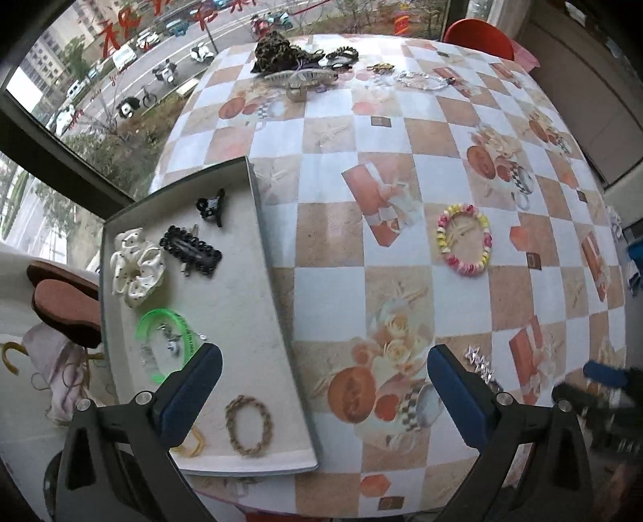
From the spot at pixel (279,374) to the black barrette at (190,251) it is 0.151 meters.
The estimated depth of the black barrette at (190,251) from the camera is 0.228 meters.
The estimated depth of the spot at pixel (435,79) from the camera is 0.286 meters.
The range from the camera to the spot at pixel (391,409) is 0.193 meters.
